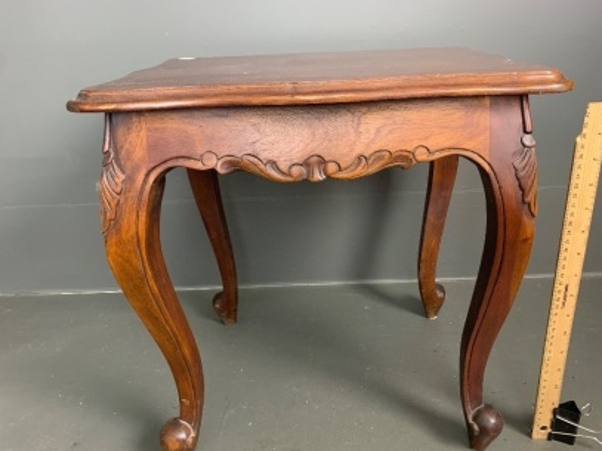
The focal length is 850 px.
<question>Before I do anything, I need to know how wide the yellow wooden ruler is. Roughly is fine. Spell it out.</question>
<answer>twenty-eight millimetres</answer>
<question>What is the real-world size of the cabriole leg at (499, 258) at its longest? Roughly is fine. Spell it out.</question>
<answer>four hundred thirty-six millimetres</answer>
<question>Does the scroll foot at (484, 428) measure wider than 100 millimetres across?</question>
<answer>nope</answer>
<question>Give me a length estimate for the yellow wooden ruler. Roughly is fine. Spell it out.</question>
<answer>four hundred thirty-five millimetres</answer>
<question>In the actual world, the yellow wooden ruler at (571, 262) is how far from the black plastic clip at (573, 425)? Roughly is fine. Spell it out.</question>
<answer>two hundred forty-five millimetres</answer>
